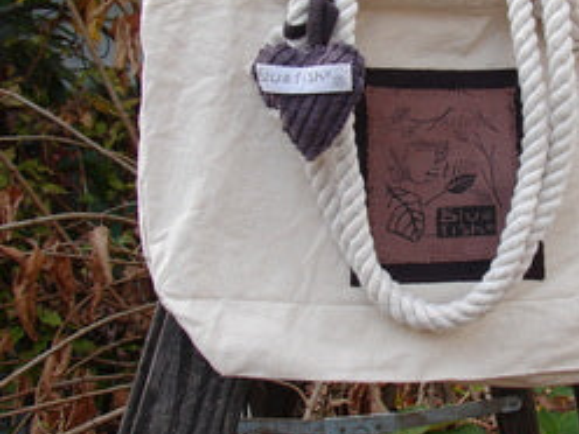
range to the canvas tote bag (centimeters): 108.4
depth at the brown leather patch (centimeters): 108.4
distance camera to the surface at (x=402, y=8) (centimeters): 107.7
